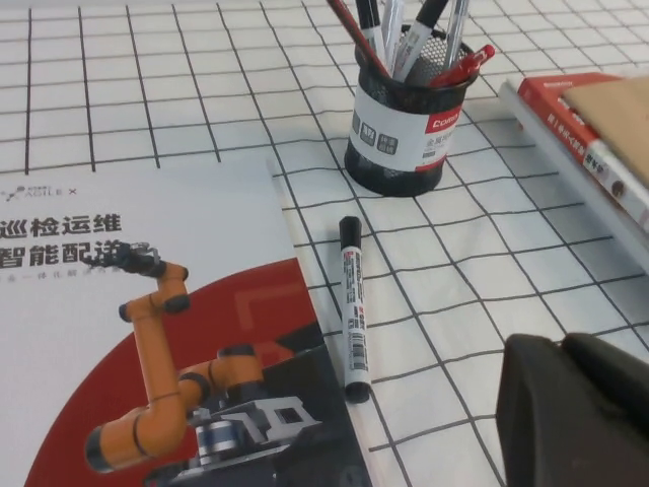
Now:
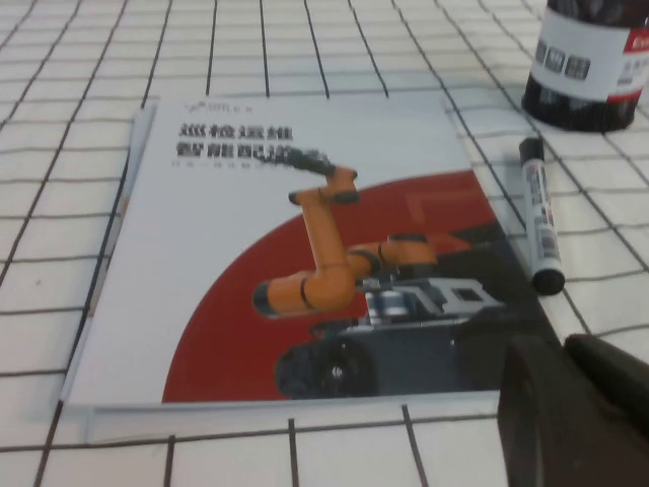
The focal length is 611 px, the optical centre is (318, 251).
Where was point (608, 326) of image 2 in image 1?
[407, 432]
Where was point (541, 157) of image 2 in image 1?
[356, 243]
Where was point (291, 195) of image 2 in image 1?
[121, 308]
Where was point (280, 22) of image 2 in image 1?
[103, 54]
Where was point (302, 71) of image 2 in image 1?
[129, 126]
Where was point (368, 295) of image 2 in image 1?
[199, 430]
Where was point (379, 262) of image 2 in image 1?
[209, 386]
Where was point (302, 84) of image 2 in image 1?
[130, 147]
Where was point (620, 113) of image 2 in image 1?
[427, 179]
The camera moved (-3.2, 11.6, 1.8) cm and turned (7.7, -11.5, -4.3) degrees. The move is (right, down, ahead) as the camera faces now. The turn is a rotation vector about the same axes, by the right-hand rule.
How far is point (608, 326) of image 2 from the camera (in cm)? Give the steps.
Same point in image 1: (407, 432)
Lens distortion: small
Corrected for the turn = (407, 432) rotated by (-7.7, 11.5, 4.3) degrees = (527, 550)
Shift in y = 550 - 326 = 224 px
Pixels from centre = 550 - 251 = 299 px
Depth = (focal length * move down - pixels from centre * move ahead) / shift = (611 * 11.6 - 299 * 1.8) / 224 = (7087.6 - 538.2) / 224 = 6549.4 / 224 = 29.2 cm
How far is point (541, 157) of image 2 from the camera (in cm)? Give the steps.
Same point in image 1: (356, 243)
Lens distortion: small
Corrected for the turn = (356, 243) rotated by (-7.7, 11.5, 4.3) degrees = (481, 335)
Shift in y = 335 - 157 = 178 px
Pixels from centre = 335 - 251 = 84 px
Depth = (focal length * move down - pixels from centre * move ahead) / shift = (611 * 11.6 - 84 * 1.8) / 178 = (7087.6 - 151.2) / 178 = 6936.4 / 178 = 39.0 cm
